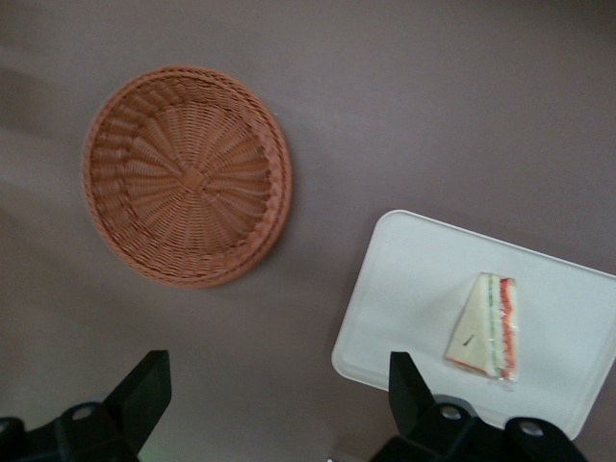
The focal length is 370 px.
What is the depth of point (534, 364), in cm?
54.0
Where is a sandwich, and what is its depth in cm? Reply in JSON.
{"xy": [485, 327], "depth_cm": 48.5}
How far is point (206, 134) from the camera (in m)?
0.523
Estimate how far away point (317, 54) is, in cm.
50.8
